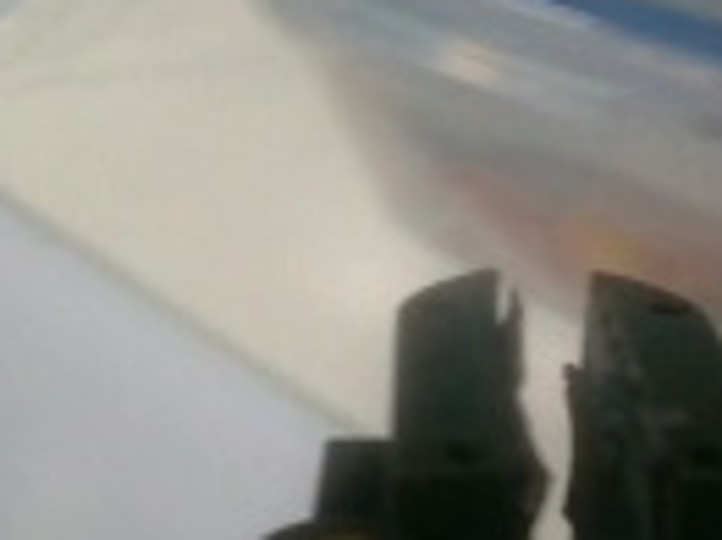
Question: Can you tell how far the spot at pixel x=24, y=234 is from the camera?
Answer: Its depth is about 25.2 cm.

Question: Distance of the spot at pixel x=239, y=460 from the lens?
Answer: Its depth is about 20.0 cm.

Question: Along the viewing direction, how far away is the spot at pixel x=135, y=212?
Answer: Approximately 22.7 cm.

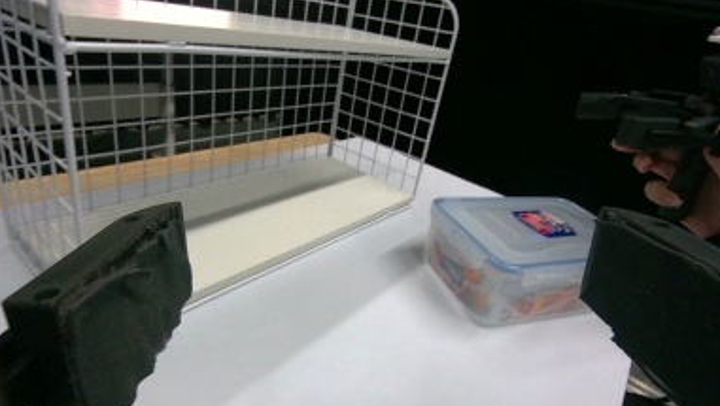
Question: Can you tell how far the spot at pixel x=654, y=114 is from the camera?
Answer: Its depth is about 37.2 cm.

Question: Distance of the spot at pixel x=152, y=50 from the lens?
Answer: Its depth is about 21.3 cm.

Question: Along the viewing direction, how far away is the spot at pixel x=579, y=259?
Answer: Approximately 34.9 cm.

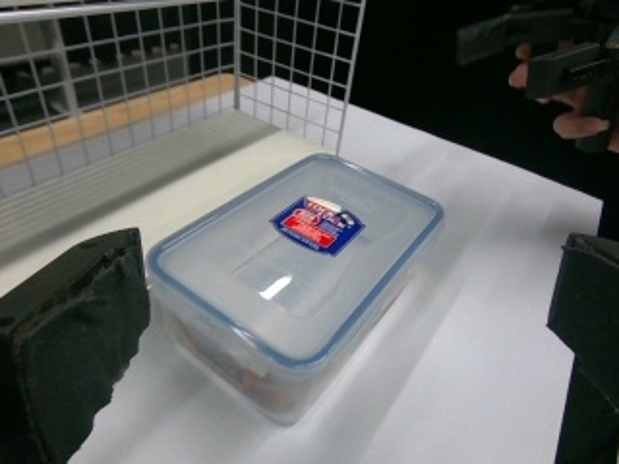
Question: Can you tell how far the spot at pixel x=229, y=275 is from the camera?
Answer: Its depth is about 23.6 cm.

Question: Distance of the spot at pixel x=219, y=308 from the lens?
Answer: Its depth is about 21.8 cm.

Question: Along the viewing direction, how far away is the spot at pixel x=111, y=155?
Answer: Approximately 41.8 cm.

